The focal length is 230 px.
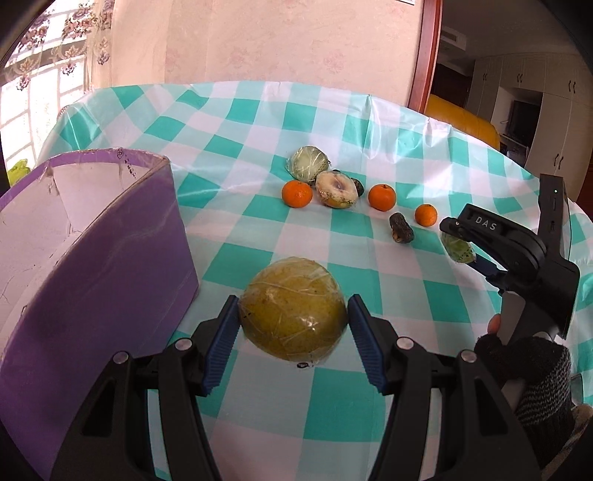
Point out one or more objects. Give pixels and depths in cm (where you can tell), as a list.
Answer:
- yellow-green wrapped fruit (292, 318): 9.9 cm
- open purple box (92, 236)
- yellow seat (463, 121): 96.7 cm
- wrapped green fruit (309, 163): 34.9 cm
- wrapped cut fruit (336, 188): 30.7 cm

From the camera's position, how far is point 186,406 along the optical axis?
45 millimetres

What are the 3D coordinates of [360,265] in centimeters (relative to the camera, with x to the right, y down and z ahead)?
(6.9, 2.4, 23.7)

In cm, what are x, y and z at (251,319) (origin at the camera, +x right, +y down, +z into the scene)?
(-2.1, 3.7, 10.5)

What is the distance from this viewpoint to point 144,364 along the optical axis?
0.07 metres

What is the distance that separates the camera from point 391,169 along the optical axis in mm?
384

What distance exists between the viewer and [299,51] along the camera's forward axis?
578mm

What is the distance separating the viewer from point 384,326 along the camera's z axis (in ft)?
0.28

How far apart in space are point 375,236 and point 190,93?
447 mm

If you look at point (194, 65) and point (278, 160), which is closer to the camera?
point (278, 160)

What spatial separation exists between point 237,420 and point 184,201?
28.1 centimetres

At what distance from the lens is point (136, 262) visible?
0.10 metres

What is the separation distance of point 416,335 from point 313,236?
15.7 centimetres

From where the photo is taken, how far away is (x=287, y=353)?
0.10 m

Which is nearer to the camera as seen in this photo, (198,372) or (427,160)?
(198,372)

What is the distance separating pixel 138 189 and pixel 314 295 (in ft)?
0.33

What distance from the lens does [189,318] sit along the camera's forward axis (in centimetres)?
16.6

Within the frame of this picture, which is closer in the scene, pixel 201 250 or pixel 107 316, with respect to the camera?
pixel 107 316
